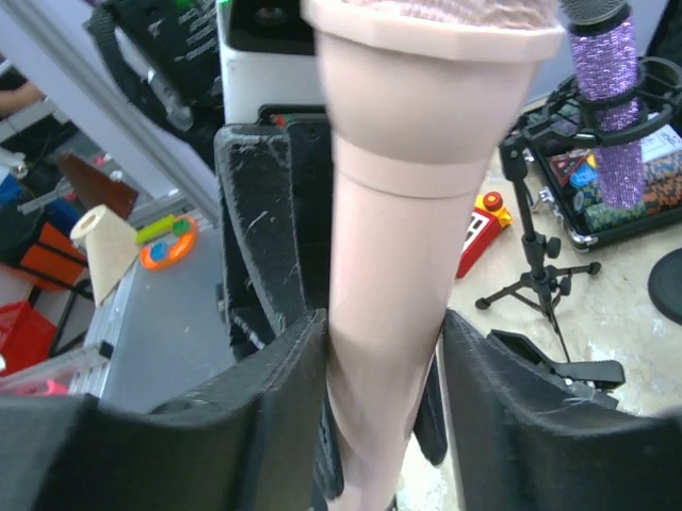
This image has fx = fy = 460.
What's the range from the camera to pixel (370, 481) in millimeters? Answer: 159
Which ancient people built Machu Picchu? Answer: The Inca
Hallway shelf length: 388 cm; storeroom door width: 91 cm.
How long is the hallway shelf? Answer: The hallway shelf is 388 cm long.
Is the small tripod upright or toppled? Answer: The small tripod is standing upright.
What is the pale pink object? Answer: Microphone
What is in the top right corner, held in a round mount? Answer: It is a microphone with a sparkly purple handle.
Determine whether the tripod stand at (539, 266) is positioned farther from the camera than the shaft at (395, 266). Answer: yep
